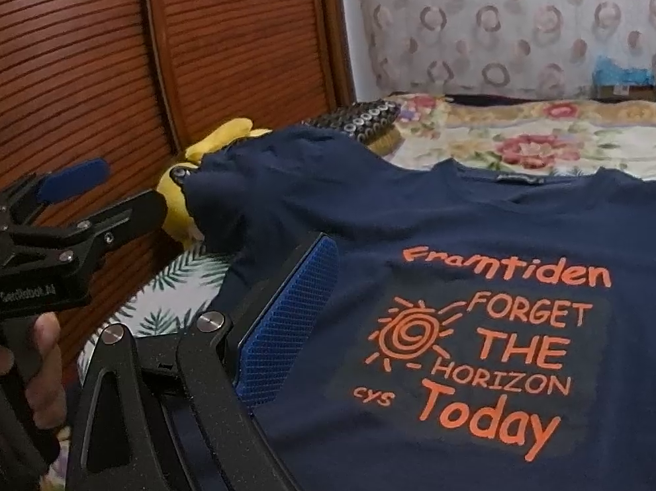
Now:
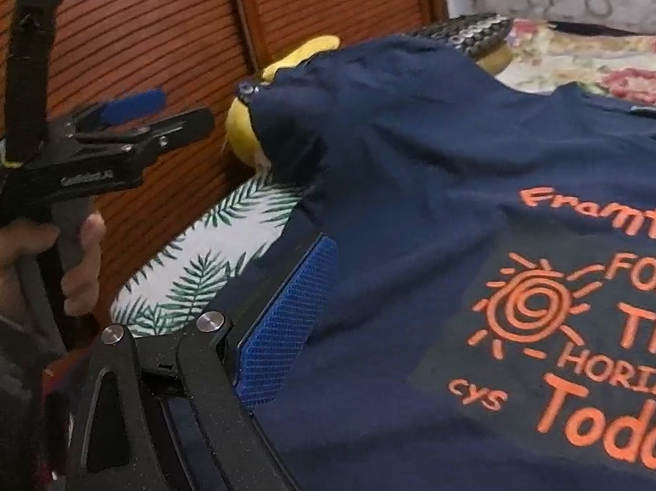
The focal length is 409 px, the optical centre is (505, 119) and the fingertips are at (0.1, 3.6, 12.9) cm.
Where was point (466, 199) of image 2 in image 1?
[360, 259]
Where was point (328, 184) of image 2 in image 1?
[252, 251]
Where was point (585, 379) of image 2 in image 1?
[452, 382]
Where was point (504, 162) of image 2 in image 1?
[389, 229]
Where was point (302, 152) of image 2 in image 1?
[230, 226]
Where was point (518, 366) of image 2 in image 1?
[402, 375]
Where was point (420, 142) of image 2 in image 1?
[321, 216]
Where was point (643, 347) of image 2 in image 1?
[497, 358]
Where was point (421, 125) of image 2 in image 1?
[322, 202]
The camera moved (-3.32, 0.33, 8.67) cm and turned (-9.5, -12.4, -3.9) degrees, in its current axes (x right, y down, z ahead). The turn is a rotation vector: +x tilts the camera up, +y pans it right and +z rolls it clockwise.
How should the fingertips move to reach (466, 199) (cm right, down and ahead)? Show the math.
In image 1: (360, 259)
Lens distortion: too large to triangulate
Depth by eye ~ 30.4 cm
Right of the camera = (x - centre x) * depth / focal length = (466 - 505) * 30.4 / 409 = -2.9 cm
Down from the camera = (y - centre y) * depth / focal length = (199 - 119) * 30.4 / 409 = 5.9 cm
Offset = (right, down, depth) - fingertips = (-2.9, 5.9, 30.4) - (0.1, 3.6, 12.9) = (-3.0, 2.3, 17.5) cm
Would closing now pinch that exact spot? no
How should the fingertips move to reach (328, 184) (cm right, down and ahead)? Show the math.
In image 1: (252, 251)
Lens distortion: too large to triangulate
Depth by eye ~ 29.4 cm
Right of the camera ~ -13.8 cm
Down from the camera ~ 5.1 cm
Offset = (right, down, depth) - fingertips = (-13.8, 5.1, 29.4) - (0.1, 3.6, 12.9) = (-13.9, 1.5, 16.5) cm
Would closing now pinch that exact spot? no
